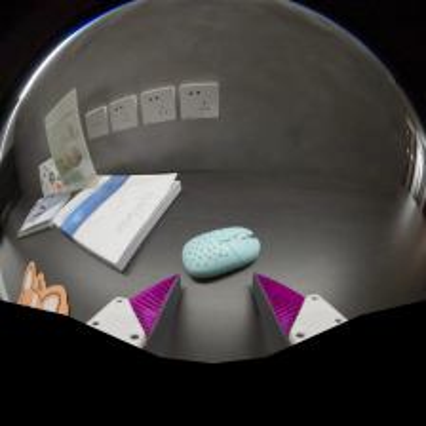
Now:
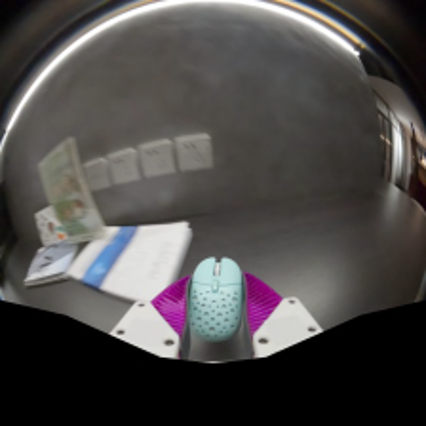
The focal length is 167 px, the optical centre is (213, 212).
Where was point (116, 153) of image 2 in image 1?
[118, 100]
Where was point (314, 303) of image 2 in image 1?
hidden
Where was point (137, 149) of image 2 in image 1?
[139, 95]
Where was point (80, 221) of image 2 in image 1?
[75, 170]
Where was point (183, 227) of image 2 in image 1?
[171, 179]
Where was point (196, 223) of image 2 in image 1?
[190, 178]
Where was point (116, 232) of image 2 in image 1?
[106, 181]
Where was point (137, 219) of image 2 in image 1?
[132, 169]
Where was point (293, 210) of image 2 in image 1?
[309, 184]
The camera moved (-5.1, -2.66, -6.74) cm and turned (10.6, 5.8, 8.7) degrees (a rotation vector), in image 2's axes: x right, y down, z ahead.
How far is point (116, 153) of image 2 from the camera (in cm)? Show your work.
Match in image 1: (118, 100)
Lens distortion: too large to triangulate
Depth ≈ 39.1 cm
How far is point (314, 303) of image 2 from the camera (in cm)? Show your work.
Match in image 1: hidden, so can't triangulate
Depth ≈ 21.0 cm
